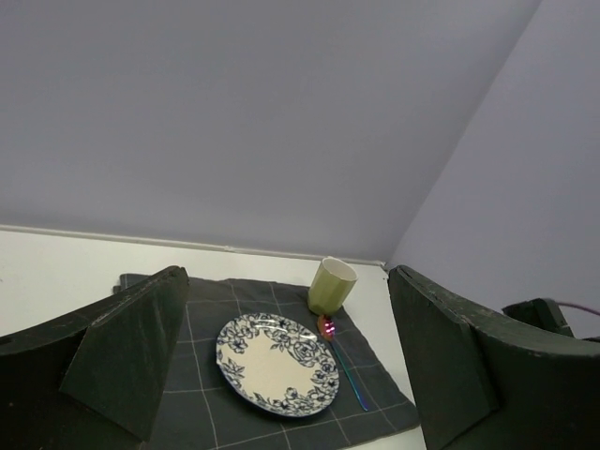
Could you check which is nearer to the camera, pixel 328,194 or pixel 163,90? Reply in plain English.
Measured from the camera, the closer of pixel 328,194 and pixel 163,90 is pixel 163,90.

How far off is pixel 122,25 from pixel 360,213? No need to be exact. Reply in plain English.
The estimated distance from pixel 122,25 to pixel 360,213 is 69cm.

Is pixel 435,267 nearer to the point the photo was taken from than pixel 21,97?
no

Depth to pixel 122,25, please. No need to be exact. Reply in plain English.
The distance from the camera to pixel 122,25 comes out to 58cm.

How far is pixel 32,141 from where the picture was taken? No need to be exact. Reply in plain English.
The distance from the camera to pixel 32,141 comes out to 62cm.

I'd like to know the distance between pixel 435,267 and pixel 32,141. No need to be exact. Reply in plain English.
The direct distance between pixel 435,267 and pixel 32,141 works out to 98cm.

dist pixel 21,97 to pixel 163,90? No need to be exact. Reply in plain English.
The Euclidean distance from pixel 21,97 to pixel 163,90 measures 22cm.

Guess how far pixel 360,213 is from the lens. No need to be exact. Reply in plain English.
Relative to the camera, pixel 360,213 sits at a depth of 103cm.

